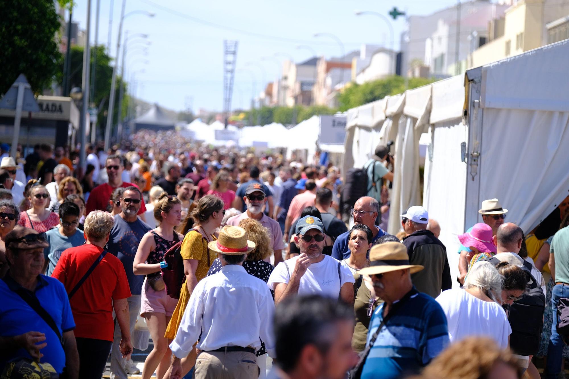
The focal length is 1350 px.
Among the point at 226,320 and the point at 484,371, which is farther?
the point at 226,320

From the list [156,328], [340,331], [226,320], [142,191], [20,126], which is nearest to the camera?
[340,331]

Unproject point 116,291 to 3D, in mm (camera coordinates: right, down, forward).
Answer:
(-1311, 800, 10570)

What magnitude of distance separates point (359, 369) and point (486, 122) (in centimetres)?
896

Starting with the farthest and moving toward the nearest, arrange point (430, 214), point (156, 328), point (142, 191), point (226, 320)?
point (142, 191) > point (430, 214) > point (156, 328) > point (226, 320)

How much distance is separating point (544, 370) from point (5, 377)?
8.30 meters

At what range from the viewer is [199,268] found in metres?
11.5

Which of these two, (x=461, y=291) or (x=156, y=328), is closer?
(x=461, y=291)

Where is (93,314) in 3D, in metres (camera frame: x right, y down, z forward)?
(-1.45, 0.95, 10.26)

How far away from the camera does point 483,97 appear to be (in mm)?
15414

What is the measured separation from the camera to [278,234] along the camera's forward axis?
52.6ft

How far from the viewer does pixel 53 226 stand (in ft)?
49.2

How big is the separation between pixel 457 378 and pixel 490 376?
0.14m

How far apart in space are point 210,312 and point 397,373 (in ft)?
8.34

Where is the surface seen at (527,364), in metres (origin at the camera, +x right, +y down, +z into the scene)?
(2.02, 1.46, 11.23)

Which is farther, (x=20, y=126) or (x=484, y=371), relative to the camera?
(x=20, y=126)

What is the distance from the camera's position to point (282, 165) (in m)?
51.8

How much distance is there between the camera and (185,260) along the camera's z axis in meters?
11.5

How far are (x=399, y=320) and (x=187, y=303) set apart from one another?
11.0 feet

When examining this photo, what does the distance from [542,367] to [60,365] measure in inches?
336

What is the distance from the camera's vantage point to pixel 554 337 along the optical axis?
14.3 m

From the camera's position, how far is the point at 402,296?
713 cm

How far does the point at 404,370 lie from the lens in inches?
267
